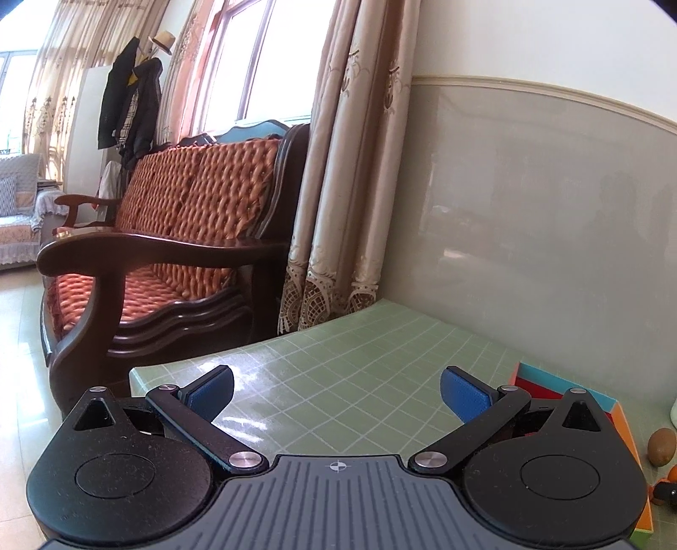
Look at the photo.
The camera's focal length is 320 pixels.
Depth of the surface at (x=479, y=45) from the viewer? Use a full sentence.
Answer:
From the lens, the surface at (x=479, y=45) is about 50cm away.
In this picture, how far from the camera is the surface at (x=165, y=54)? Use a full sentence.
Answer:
The surface at (x=165, y=54) has a depth from the camera of 141cm.
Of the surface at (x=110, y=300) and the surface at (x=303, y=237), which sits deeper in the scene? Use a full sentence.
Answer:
Comparing the surface at (x=303, y=237) and the surface at (x=110, y=300), the more distant object is the surface at (x=303, y=237).
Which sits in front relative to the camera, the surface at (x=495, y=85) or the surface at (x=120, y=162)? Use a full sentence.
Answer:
Between the surface at (x=120, y=162) and the surface at (x=495, y=85), the nearer to the camera turns out to be the surface at (x=495, y=85).
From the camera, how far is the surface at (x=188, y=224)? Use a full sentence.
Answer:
As far as I can tell, the surface at (x=188, y=224) is 91cm from the camera.
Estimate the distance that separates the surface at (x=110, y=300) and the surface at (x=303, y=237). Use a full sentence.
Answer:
Measured point to point, the surface at (x=110, y=300) and the surface at (x=303, y=237) are 40cm apart.
